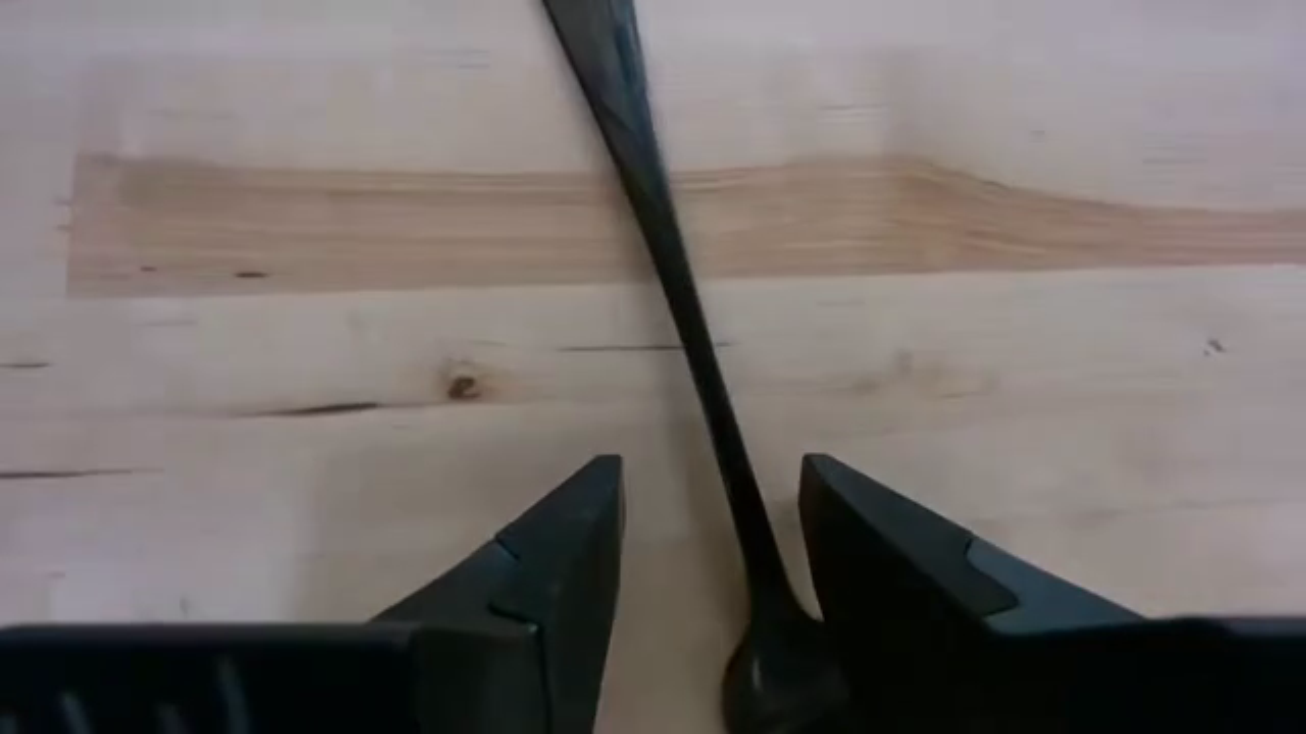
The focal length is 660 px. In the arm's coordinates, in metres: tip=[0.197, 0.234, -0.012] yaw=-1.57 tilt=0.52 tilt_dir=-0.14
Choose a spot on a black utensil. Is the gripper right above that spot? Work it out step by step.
Black utensil: at (664, 225)
Spot straight below the gripper: (716, 487)
Gap right in the picture: about -0.009 m
Gap up in the picture: about 0.045 m
Picture right, in the arm's axes = (cos(yaw), sin(yaw)) = (cos(-1.57), sin(-1.57)) = (0.001, -1.000)
Picture up, in the arm's axes = (-sin(yaw), cos(yaw)) = (1.000, 0.001)
Move = gap right * picture right + gap up * picture up = -0.009 * (0.001, -1.000) + 0.045 * (1.000, 0.001) = (0.045, 0.009) m
Goal = tip + move = (0.197, 0.234) + (0.045, 0.009) = (0.242, 0.243) m
Length of the move = sqrt(0.045^2 + 0.009^2) = 0.046 m
Lined up (within 0.02 m)? 0.046 >= 0.02, so no
